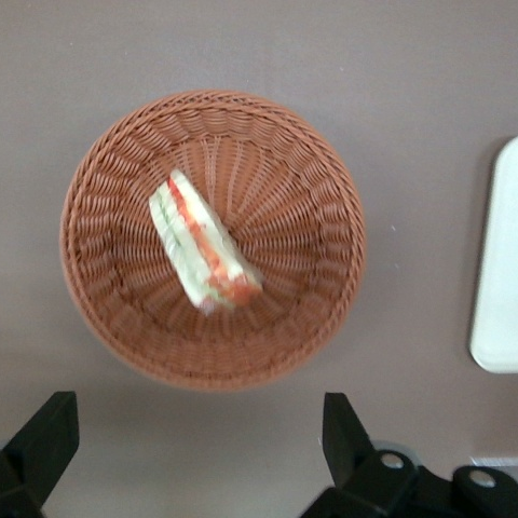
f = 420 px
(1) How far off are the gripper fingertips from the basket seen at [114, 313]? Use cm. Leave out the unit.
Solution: 29.9
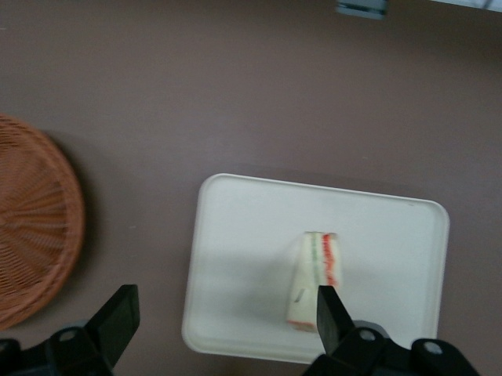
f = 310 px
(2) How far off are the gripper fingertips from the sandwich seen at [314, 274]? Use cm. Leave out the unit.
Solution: 32.0
